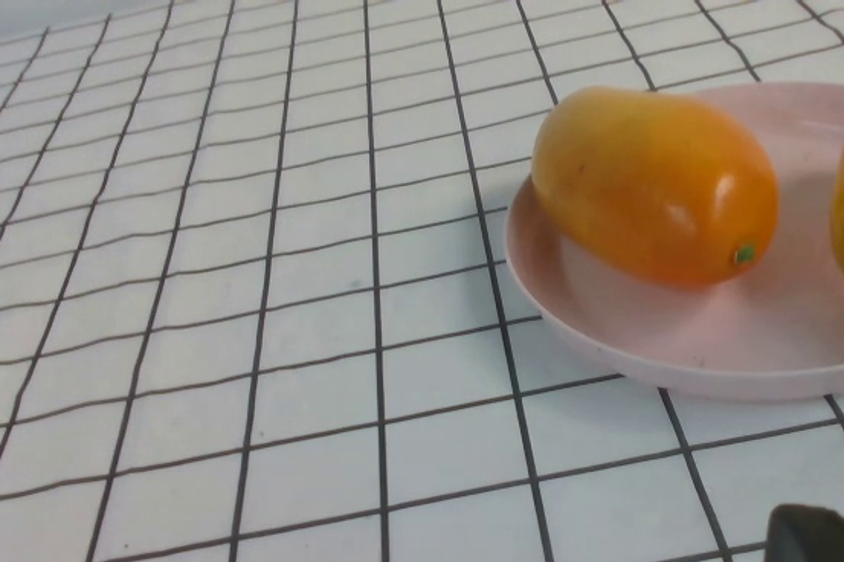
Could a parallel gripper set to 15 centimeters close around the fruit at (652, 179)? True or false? true
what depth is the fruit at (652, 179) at approx. 29.8 centimeters
